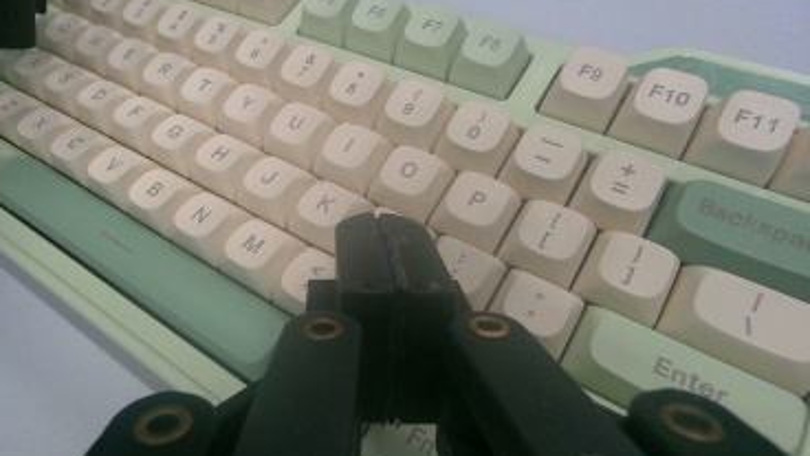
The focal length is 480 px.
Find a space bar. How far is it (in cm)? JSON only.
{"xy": [214, 313], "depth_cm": 11.9}
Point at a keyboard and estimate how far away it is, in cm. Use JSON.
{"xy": [157, 153], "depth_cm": 14.6}
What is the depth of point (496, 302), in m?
0.106
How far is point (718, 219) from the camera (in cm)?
10.3
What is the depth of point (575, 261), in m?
0.108
